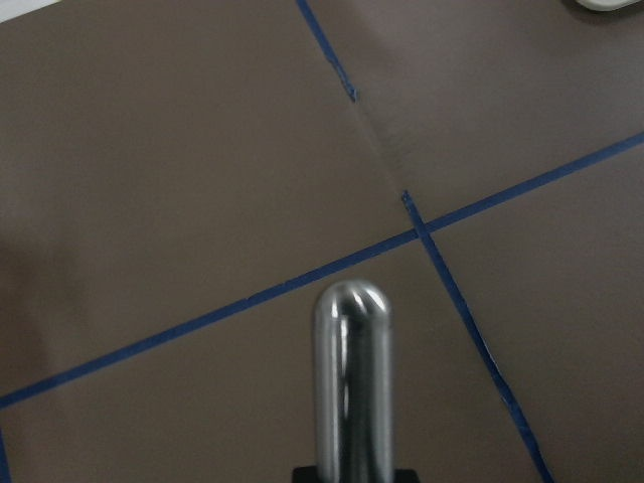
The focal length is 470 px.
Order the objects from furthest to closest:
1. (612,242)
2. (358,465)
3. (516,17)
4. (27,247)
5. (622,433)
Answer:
1. (516,17)
2. (27,247)
3. (612,242)
4. (622,433)
5. (358,465)

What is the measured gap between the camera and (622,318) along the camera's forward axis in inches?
15.21

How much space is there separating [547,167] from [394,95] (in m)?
0.158

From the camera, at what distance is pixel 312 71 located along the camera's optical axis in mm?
469

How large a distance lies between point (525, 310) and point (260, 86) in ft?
1.066

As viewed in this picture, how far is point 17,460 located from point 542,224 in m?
0.485

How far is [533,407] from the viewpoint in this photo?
37.1 cm

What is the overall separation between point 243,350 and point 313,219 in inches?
5.12

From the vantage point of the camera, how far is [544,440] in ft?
1.192

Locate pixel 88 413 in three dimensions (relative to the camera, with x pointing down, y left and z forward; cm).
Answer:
(14.0, 19.5, 38.8)

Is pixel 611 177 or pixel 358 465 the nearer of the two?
pixel 358 465

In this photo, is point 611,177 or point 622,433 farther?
point 611,177

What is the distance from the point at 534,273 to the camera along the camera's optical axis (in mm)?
401

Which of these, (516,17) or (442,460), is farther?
(516,17)

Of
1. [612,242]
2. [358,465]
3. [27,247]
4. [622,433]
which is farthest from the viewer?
[27,247]

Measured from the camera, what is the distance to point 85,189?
44.6 cm

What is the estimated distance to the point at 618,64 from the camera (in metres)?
0.455

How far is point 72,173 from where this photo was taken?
1.481 ft

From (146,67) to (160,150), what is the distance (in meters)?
0.098

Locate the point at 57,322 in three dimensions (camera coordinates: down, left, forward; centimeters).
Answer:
(6.9, 23.3, 41.1)

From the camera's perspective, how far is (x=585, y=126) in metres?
0.437

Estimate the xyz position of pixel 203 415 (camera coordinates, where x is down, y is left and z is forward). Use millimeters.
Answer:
(140, 97, 382)

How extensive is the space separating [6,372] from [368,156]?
1.220 feet
